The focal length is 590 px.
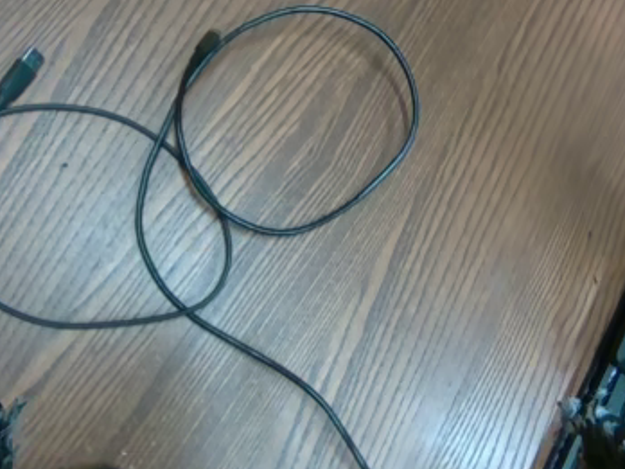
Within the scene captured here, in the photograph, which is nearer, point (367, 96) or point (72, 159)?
point (72, 159)

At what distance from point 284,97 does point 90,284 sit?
200 millimetres

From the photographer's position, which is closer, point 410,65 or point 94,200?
point 94,200

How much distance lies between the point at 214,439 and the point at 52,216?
19.0cm

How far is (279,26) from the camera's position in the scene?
461mm

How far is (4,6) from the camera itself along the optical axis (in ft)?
1.34

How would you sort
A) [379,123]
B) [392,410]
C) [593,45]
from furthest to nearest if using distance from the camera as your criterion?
1. [593,45]
2. [379,123]
3. [392,410]

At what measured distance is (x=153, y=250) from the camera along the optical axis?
0.41 metres

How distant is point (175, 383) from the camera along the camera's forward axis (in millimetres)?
403

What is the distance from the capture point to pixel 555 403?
0.48 m

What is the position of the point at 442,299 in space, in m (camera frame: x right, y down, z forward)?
(0.103, 0.051, 0.466)

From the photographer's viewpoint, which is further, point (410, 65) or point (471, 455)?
point (410, 65)

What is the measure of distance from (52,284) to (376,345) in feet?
0.77

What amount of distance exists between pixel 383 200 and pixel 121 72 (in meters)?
0.22

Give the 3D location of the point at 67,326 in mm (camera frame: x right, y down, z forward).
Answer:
(-165, 61, 389)

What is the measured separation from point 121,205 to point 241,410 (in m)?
0.17

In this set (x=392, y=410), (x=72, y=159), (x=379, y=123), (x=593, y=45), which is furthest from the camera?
(x=593, y=45)

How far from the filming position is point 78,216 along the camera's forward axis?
1.317 feet

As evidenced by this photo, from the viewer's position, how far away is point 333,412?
0.43 m

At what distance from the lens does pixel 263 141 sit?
445 mm

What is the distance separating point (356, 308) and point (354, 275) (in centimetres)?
2.5

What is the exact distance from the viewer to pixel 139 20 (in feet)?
1.42

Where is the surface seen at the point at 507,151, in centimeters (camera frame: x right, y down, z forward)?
(16.6, -7.1, 50.1)
